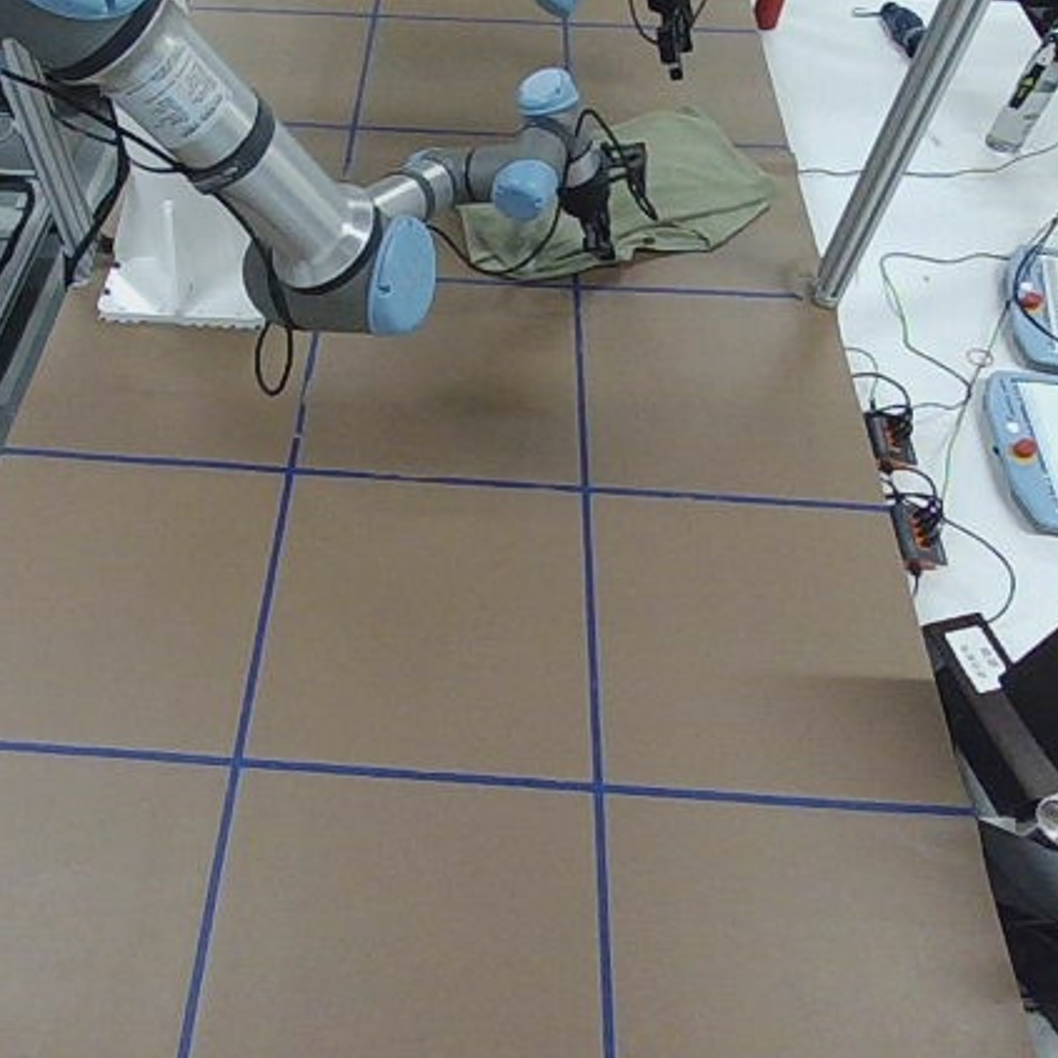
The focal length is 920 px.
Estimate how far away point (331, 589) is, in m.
1.151
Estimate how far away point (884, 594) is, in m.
1.144
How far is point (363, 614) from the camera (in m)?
1.127
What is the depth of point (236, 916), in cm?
93.3
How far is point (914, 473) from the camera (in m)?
1.377
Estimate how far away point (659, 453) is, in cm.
126.6
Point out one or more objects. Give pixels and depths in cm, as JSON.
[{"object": "green long-sleeve shirt", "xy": [701, 186], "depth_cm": 160.1}, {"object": "white pedestal base", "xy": [188, 266], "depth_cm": 140.5}, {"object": "clear spray bottle", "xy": [1031, 93], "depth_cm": 176.4}]
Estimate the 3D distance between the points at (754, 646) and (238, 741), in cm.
61.5
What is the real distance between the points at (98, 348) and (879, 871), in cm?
121.2
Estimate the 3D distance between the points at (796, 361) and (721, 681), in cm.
55.0
